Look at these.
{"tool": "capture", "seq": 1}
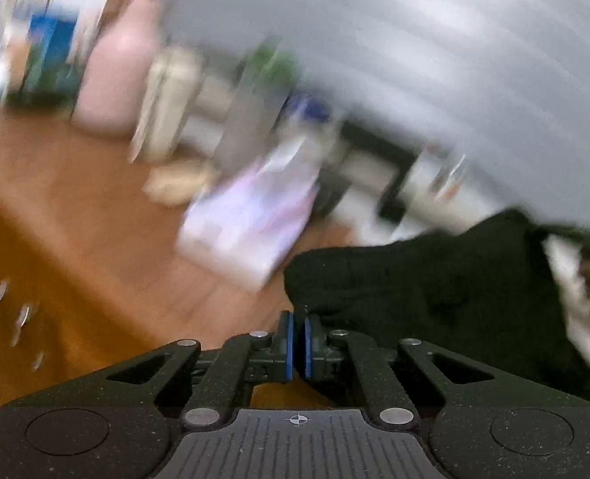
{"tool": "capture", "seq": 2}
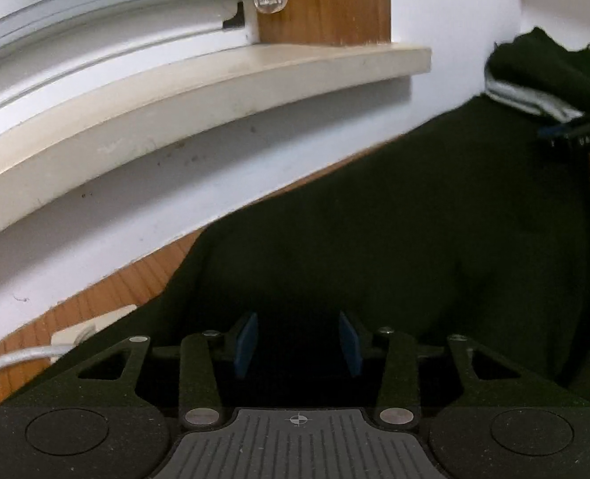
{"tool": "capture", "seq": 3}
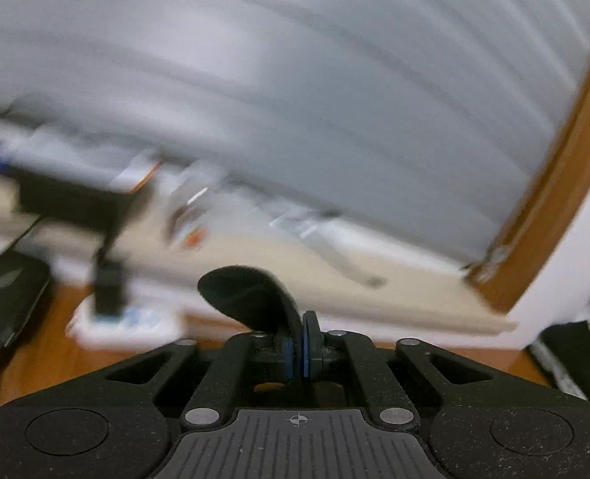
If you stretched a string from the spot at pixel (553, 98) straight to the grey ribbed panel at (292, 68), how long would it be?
49.9 cm
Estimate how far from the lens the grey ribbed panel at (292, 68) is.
36.2 cm
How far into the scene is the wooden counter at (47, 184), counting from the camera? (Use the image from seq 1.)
27.1 cm
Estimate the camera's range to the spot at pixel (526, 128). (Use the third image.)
47.1 cm
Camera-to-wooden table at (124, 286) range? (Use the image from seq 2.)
19.9 cm
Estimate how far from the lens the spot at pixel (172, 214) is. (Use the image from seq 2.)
22.4 cm
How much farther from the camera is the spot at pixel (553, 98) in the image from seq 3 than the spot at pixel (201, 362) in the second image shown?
36.2 cm
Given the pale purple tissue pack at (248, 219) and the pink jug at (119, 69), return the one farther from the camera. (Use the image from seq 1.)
The pink jug
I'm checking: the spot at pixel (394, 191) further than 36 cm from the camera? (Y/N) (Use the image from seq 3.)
Y
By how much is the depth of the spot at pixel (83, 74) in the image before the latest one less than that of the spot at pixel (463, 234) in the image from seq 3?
36.6 cm
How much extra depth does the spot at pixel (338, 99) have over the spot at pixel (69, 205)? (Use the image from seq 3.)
12.6 cm
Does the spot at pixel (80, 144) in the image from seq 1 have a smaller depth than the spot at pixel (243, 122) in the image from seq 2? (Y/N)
N
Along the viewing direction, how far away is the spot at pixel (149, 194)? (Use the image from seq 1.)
33.3 cm
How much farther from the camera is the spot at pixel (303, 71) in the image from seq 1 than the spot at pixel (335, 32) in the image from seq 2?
35.5 cm
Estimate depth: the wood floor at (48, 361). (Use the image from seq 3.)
23.8 cm
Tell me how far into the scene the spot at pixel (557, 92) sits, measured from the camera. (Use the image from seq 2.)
37.6 cm
